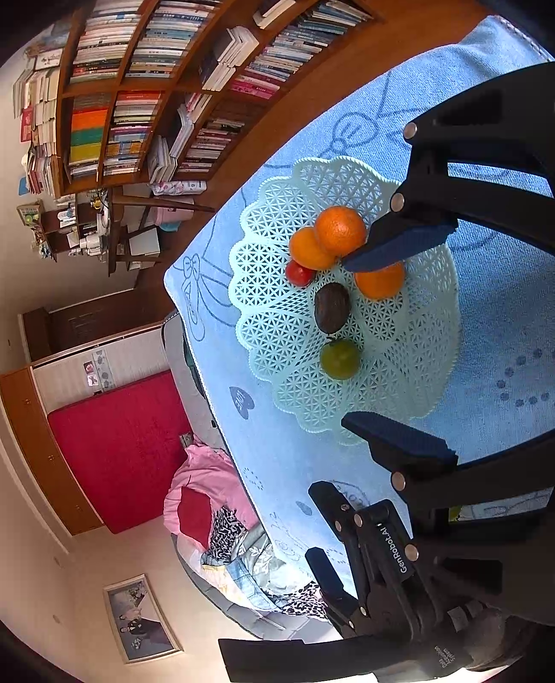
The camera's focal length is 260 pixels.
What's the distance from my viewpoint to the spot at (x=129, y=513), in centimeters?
246.7 centimeters
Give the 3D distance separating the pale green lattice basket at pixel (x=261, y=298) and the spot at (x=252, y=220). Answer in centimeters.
8.2 centimeters
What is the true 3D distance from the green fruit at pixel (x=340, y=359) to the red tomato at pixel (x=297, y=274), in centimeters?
8.5 centimeters
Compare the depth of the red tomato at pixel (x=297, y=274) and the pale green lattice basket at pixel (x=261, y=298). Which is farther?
The pale green lattice basket
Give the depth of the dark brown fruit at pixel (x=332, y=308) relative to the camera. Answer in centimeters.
20.6 centimeters
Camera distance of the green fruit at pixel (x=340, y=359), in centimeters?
21.2 centimeters
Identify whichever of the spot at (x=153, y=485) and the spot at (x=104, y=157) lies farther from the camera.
The spot at (x=153, y=485)
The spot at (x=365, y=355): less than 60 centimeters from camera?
Yes
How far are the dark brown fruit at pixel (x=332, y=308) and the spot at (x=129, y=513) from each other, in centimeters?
375.2 centimeters
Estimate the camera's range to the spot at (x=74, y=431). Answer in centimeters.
221.1 centimeters
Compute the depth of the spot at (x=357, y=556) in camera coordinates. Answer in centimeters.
10.1 centimeters
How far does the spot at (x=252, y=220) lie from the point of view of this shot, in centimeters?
21.8 centimeters
